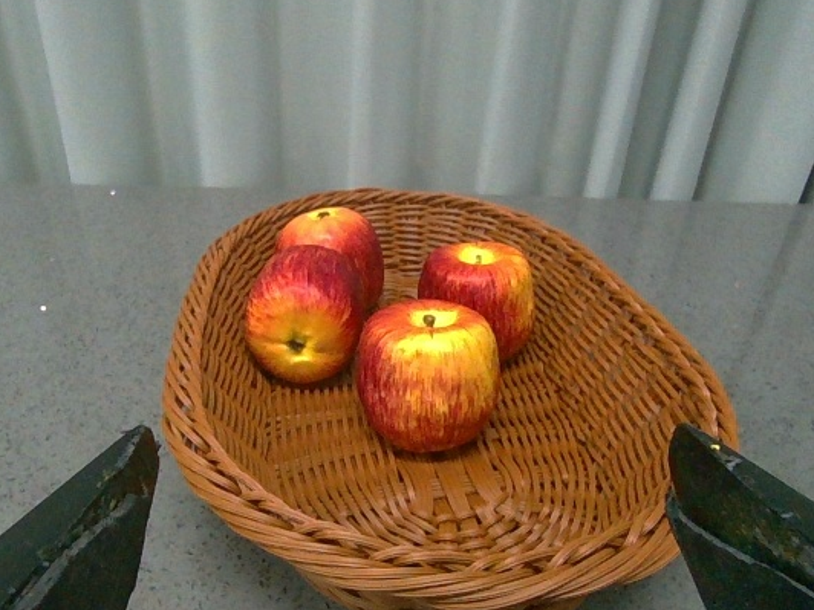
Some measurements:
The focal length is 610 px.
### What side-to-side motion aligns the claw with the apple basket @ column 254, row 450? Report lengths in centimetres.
left by 5.2 cm

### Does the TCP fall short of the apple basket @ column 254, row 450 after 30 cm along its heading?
no

